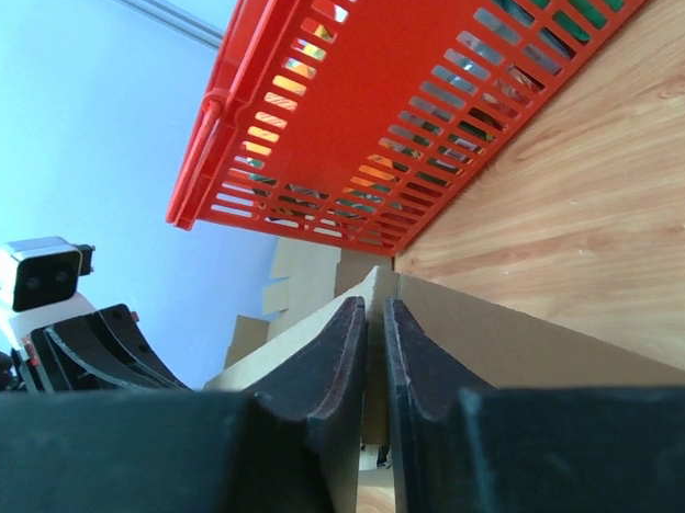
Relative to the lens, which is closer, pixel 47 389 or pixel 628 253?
pixel 628 253

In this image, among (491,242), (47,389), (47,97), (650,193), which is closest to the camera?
(650,193)

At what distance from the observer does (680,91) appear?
27.6 centimetres

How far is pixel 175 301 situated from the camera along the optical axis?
2.762 feet

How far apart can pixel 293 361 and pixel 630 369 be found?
0.526ft

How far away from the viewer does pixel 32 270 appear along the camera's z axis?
32.0 centimetres

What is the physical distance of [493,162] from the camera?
1.405 ft

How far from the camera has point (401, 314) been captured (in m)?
0.127

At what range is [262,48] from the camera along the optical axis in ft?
1.022

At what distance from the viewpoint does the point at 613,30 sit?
1.077 feet

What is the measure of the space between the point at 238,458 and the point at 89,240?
2.828 ft

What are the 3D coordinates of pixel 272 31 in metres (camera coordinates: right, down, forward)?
(-0.044, -0.144, 0.304)

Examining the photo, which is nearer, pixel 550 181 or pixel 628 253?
pixel 628 253

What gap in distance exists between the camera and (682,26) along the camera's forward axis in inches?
11.35

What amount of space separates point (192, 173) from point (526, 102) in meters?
0.279

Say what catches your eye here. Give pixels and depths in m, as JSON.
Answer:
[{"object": "box", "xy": [535, 341], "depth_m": 0.167}]

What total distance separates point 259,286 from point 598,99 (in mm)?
691

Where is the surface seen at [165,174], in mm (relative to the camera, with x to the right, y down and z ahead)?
(-313, -146, 863)
